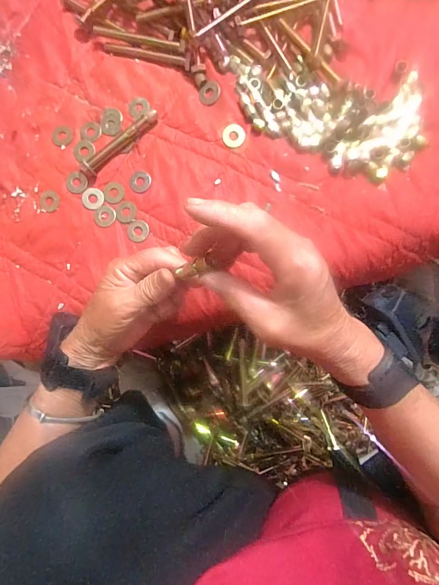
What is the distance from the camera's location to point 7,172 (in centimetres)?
38.1

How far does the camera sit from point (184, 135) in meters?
0.373

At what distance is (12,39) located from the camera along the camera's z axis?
15.31 inches

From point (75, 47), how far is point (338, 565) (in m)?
0.563

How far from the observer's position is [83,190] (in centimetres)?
37.6

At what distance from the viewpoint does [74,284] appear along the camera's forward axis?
374 mm

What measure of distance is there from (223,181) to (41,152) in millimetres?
212

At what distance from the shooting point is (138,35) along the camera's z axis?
1.258ft

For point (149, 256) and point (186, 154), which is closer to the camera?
point (149, 256)

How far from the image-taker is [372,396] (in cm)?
24.1

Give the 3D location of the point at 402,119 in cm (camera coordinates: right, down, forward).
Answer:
(19.1, -18.2, 34.7)

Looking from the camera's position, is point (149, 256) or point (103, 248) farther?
point (103, 248)

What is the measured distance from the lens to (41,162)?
38.0 centimetres

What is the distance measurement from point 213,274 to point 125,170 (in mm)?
219

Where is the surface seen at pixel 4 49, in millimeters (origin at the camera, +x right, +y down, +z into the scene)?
(-254, -287, 392)

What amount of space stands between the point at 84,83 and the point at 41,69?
5.3 cm

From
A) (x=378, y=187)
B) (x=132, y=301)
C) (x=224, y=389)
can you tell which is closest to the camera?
(x=132, y=301)

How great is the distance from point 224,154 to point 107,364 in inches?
9.97

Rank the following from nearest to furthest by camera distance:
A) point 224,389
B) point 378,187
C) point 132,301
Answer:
point 132,301 < point 378,187 < point 224,389

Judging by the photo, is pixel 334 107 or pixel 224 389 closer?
pixel 334 107

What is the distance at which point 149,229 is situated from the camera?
0.367 m

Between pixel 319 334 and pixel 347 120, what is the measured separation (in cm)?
25.6

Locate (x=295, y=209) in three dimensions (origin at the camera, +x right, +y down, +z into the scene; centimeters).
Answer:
(8.3, -9.0, 36.2)
